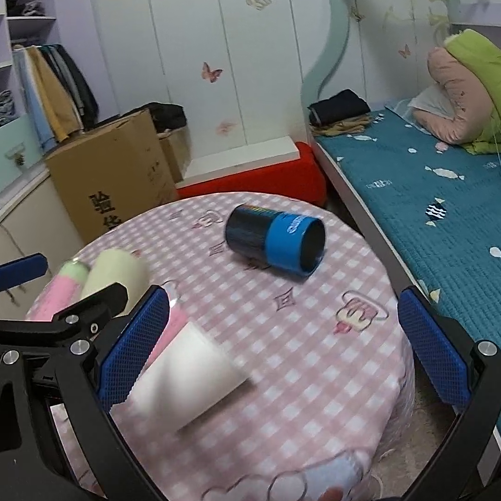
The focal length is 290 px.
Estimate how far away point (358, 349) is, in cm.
23.0
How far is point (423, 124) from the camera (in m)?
1.350
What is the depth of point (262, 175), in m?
1.464
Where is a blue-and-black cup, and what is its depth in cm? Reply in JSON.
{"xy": [275, 241], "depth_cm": 30.5}
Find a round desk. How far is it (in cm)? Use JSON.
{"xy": [319, 370], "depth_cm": 22.1}
